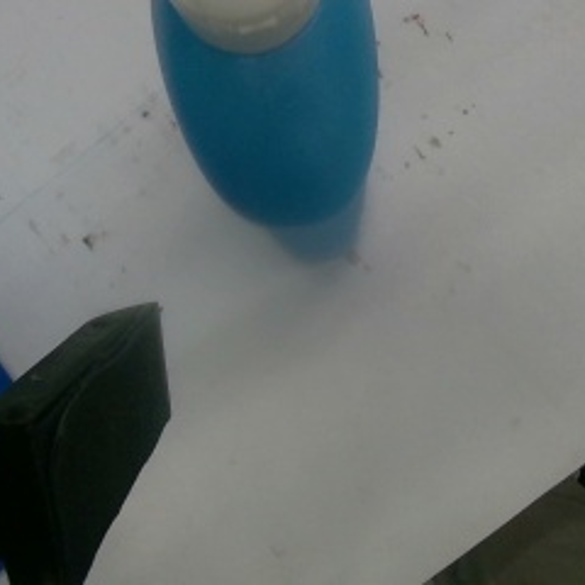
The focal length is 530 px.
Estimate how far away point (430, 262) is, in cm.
28.4
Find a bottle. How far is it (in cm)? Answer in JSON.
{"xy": [279, 120], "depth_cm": 11.8}
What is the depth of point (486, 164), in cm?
28.3
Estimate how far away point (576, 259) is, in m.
0.281
